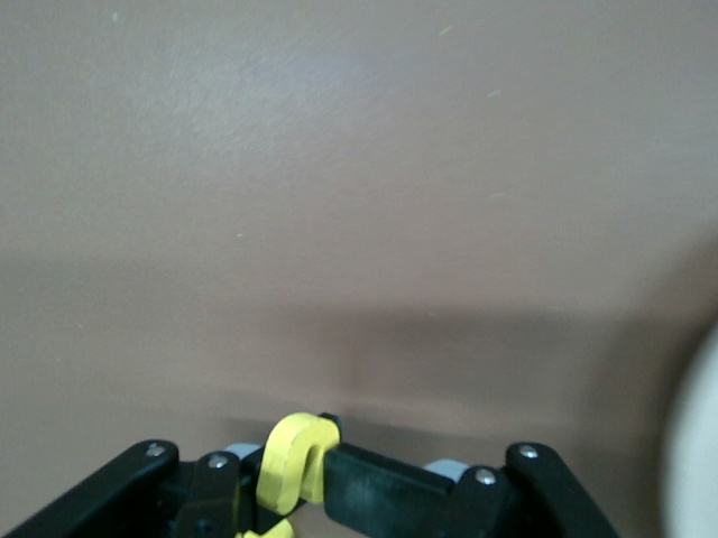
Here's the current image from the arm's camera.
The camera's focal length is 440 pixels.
Operator: camera to the yellow letter near [290, 460] distance pls
Robot: 113 millimeters.
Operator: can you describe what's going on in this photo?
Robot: a black gripper with silver screws is holding a curved yellow piece at the bottom of the frame. behind it is a plain brownish-grey surface with soft shadows and a few small pale specks. part of a pale, rounded object shows at the right edge.
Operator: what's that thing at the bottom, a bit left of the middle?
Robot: it's a yellow curved piece, held between the black gripper fingers.
Operator: Estimate the distance from the camera to point [453, 36].
Robot: 146 millimeters.
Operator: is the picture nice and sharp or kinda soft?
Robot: kinda soft and a bit grainy
